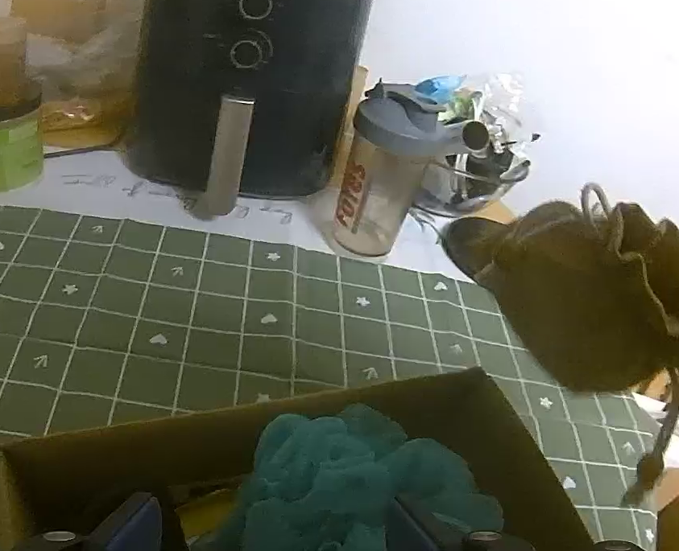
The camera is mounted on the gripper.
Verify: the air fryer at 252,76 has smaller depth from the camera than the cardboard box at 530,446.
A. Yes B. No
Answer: B
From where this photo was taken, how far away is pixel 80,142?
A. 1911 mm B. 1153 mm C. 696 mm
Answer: C
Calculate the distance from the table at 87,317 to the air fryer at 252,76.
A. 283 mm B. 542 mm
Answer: A
